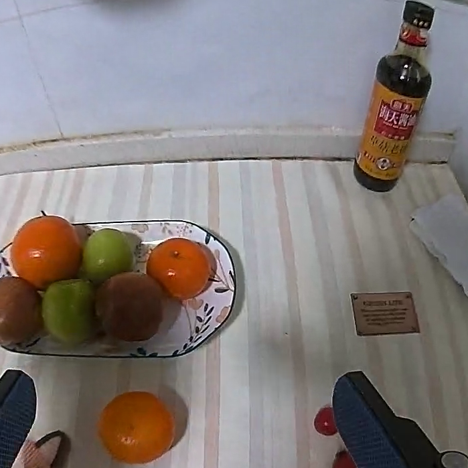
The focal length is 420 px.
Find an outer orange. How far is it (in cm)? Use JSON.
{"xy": [179, 262], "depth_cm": 39.1}
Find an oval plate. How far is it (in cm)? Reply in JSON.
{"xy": [191, 323], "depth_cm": 40.6}
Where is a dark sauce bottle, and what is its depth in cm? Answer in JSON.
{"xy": [403, 78], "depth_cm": 35.7}
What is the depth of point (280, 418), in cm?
35.5
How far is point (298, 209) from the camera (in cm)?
48.2
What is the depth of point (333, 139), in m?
0.50
